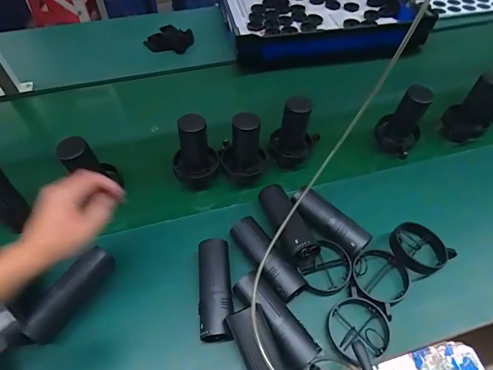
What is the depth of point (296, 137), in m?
0.68
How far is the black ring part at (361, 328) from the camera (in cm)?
54.9
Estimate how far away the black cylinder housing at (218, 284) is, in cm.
56.6
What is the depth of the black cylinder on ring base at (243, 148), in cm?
68.3
